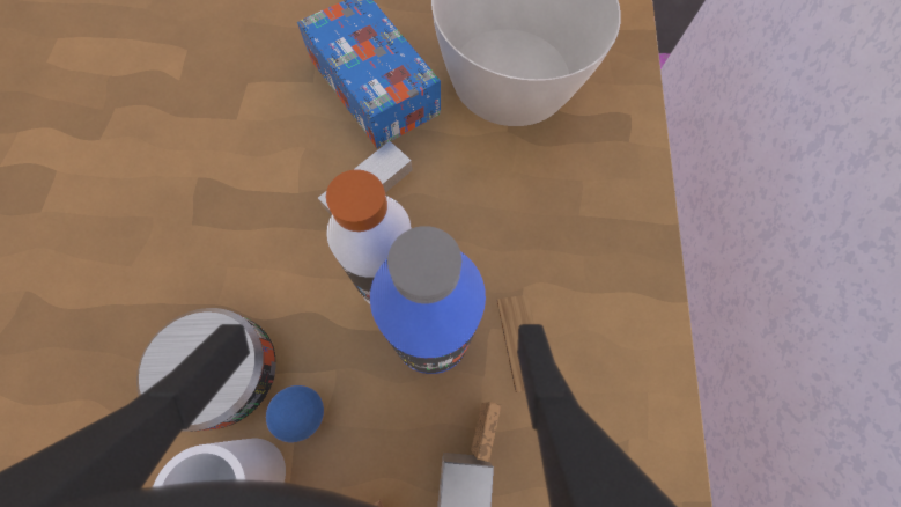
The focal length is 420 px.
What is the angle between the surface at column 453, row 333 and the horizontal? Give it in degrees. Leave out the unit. 65
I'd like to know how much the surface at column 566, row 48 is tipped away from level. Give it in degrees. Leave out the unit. 72
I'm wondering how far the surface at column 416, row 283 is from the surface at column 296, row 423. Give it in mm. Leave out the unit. 180
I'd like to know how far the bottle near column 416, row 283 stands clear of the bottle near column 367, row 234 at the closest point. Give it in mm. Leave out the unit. 5
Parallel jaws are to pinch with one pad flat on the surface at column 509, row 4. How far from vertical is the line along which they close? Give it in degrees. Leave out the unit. 74
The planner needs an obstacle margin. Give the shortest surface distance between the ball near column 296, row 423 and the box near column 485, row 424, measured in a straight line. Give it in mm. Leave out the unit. 110
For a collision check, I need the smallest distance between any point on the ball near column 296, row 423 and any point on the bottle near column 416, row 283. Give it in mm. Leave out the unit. 63
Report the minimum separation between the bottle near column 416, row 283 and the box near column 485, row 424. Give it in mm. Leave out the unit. 35
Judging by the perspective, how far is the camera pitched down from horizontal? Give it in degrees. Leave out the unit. 70
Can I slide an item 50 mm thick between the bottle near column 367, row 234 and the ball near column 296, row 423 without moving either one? Yes.
